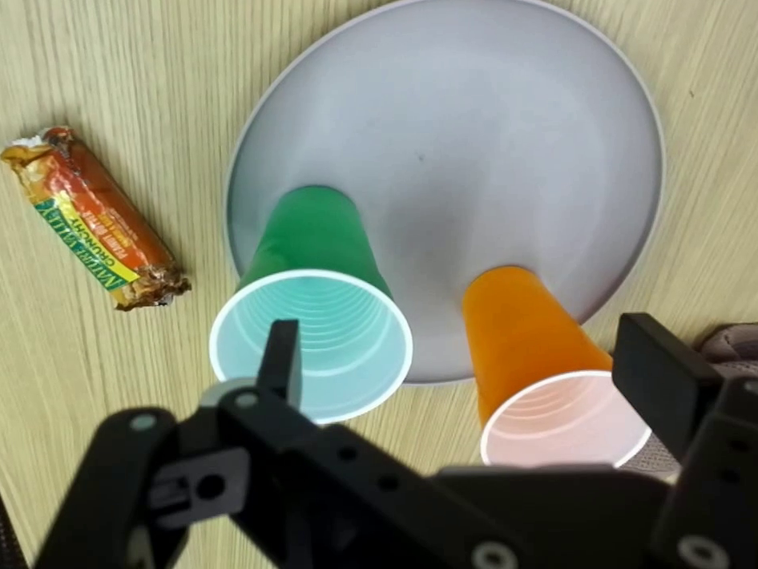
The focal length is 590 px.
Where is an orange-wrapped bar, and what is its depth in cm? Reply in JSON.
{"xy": [94, 225], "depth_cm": 33.0}
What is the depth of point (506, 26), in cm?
30.5
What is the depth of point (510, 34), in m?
0.306
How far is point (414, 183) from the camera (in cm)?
35.5
